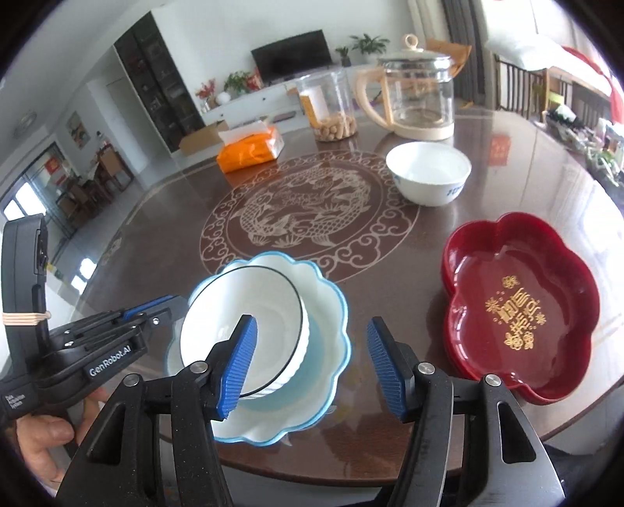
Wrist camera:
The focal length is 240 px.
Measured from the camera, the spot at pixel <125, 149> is 299.9 centimeters away.
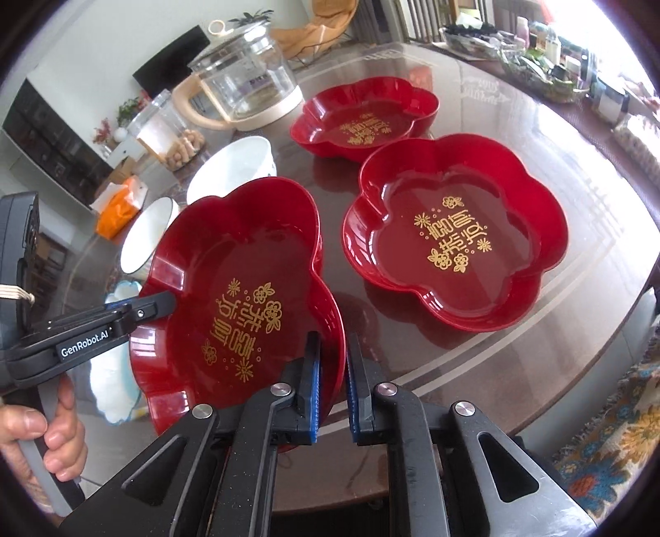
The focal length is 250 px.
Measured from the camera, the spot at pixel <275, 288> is 15.5 centimeters away.
